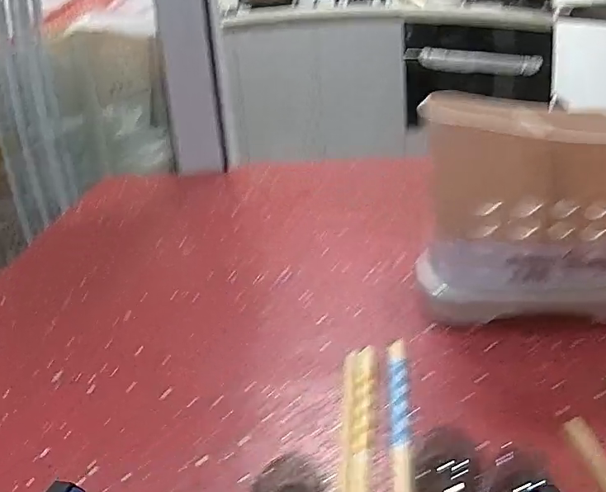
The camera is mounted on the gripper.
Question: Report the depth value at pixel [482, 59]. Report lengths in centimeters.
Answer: 181.2 centimeters

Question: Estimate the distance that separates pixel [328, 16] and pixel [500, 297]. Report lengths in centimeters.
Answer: 186.8 centimeters

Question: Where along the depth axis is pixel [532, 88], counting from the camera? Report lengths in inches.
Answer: 71.8 inches

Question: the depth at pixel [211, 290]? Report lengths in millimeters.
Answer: 394 millimeters

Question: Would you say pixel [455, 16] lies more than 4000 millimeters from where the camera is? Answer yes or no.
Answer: no

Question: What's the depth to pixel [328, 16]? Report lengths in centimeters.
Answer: 191.7 centimeters

